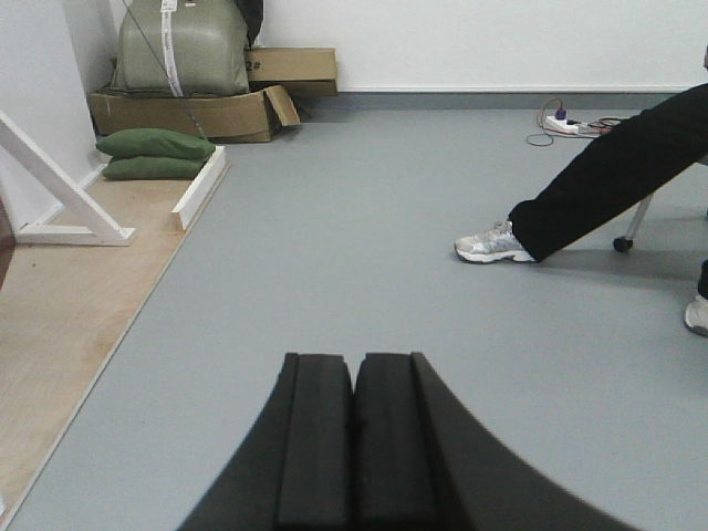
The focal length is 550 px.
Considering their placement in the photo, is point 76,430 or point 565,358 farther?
point 565,358

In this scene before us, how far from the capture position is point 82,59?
276.5 centimetres

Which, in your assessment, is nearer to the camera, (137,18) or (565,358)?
(565,358)

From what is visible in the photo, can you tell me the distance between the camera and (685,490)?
1.104m

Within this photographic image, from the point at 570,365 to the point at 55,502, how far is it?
3.930 ft

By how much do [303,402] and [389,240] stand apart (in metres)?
1.848

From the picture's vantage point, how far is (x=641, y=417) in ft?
4.154

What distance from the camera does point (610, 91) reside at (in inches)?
123.06

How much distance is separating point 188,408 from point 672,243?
1.658m

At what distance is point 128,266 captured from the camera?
180.5 cm

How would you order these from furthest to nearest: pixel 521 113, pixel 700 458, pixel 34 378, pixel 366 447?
pixel 521 113 > pixel 34 378 > pixel 700 458 > pixel 366 447

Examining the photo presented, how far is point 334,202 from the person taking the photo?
2214 mm

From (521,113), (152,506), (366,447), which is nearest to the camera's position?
(366,447)

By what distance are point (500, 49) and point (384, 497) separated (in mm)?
3267

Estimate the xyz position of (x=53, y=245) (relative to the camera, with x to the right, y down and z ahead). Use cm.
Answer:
(-103.7, -0.9, 192.4)

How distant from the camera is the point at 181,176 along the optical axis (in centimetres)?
236.3

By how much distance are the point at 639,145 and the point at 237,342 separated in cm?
123.2

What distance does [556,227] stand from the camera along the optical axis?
5.607ft

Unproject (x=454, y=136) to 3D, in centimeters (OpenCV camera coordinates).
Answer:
(52.6, -57.8, 285.8)

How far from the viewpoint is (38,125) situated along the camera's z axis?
2.030 metres

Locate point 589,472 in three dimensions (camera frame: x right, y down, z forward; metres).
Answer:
(0.487, 0.465, 1.143)

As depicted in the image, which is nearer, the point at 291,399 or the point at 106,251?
the point at 291,399

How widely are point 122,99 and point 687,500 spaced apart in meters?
2.693
